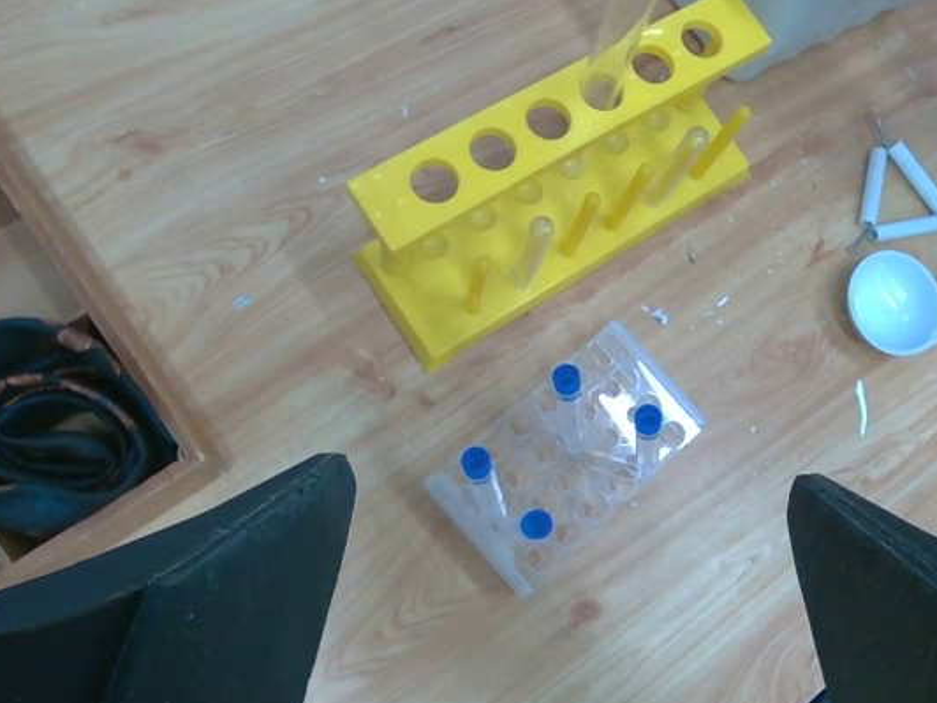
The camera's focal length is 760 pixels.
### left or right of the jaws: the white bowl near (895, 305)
Right

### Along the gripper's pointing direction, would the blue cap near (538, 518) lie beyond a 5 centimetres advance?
Yep

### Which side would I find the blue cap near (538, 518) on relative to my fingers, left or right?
Left

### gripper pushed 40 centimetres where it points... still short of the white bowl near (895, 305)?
Nope

